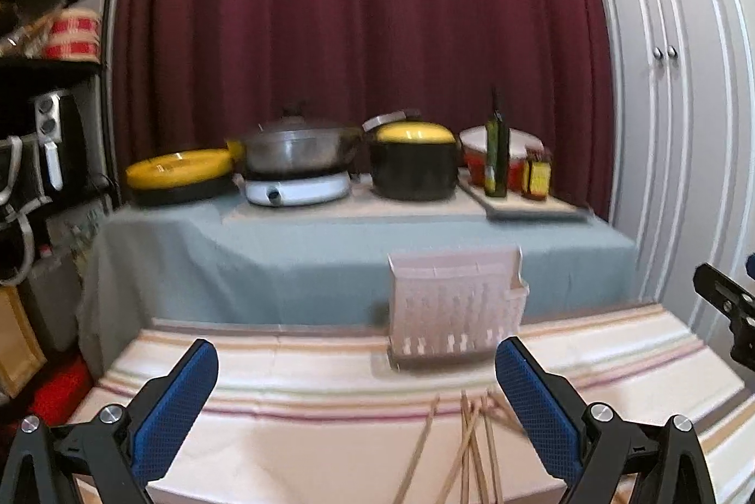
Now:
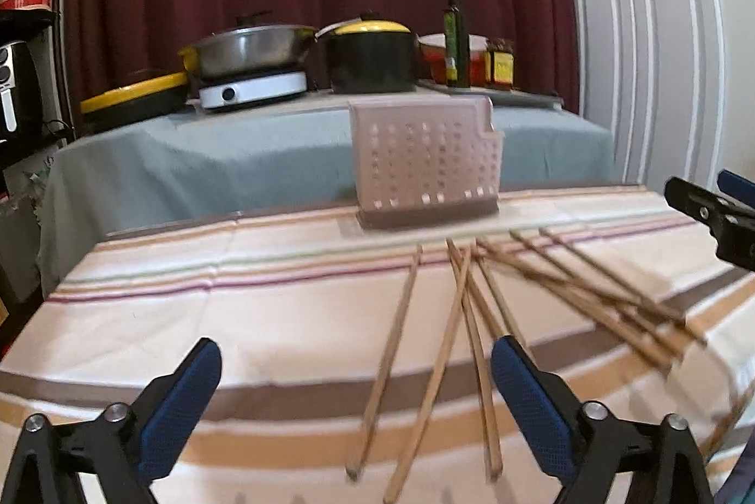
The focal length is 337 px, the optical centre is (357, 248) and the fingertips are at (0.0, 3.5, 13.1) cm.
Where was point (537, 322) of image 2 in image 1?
[519, 479]
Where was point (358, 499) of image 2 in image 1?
out of view
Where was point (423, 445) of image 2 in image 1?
out of view
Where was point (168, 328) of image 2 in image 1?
[222, 450]
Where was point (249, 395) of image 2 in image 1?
out of view
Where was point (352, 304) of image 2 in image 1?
[375, 450]
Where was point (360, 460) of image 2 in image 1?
out of view
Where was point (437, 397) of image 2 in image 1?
out of view
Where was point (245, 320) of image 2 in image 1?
[286, 453]
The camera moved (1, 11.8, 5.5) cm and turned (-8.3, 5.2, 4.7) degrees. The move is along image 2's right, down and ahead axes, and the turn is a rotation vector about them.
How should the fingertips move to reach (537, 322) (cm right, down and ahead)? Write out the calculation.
In image 1: (519, 479)
Lens distortion: too large to triangulate
Estimated depth ≈ 24.0 cm
Right of the camera ≈ 14.6 cm
Down from the camera ≈ 6.0 cm
Offset = (right, down, depth) - fingertips = (14.6, 6.0, 24.0) - (0.0, 3.5, 13.1) = (14.6, 2.5, 10.9) cm
Between the fingers? no
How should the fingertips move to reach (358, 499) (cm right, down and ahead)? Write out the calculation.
In image 1: out of view, so can't triangulate
Estimated depth ≈ 14.0 cm
Right of the camera ≈ 0.1 cm
Down from the camera ≈ 13.1 cm
Offset = (right, down, depth) - fingertips = (0.1, 13.1, 14.0) - (0.0, 3.5, 13.1) = (0.1, 9.6, 0.9) cm
Between the fingers? no
